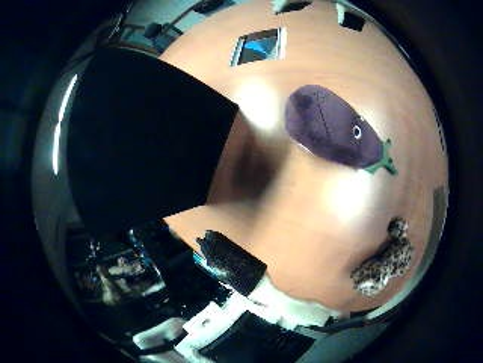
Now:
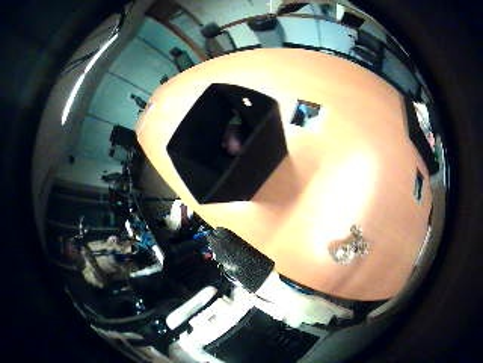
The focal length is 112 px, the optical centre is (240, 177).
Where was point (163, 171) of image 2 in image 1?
hidden
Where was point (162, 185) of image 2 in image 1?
hidden
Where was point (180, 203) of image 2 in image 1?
hidden
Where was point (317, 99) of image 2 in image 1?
[270, 27]
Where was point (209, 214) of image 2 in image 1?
[177, 225]
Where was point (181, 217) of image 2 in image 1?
hidden
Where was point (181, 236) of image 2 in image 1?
hidden
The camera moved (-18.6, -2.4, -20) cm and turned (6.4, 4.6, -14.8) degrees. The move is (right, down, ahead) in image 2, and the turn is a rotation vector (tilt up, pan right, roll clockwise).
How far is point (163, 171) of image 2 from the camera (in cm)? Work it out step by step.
Match in image 1: hidden, so can't triangulate
Estimated depth ≈ 84.6 cm
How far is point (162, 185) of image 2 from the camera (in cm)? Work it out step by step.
Match in image 1: hidden, so can't triangulate
Estimated depth ≈ 247.2 cm
